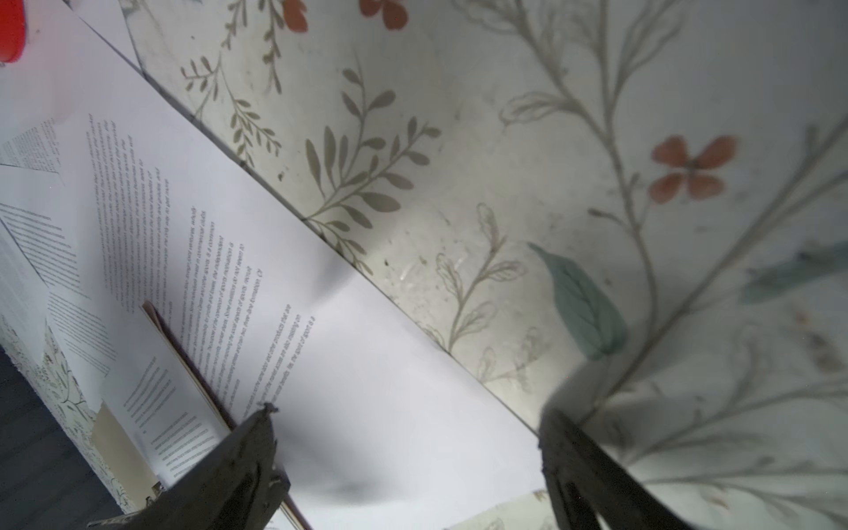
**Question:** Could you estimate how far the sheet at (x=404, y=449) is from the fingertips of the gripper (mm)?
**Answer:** 46 millimeters

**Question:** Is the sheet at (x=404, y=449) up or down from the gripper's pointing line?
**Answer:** down

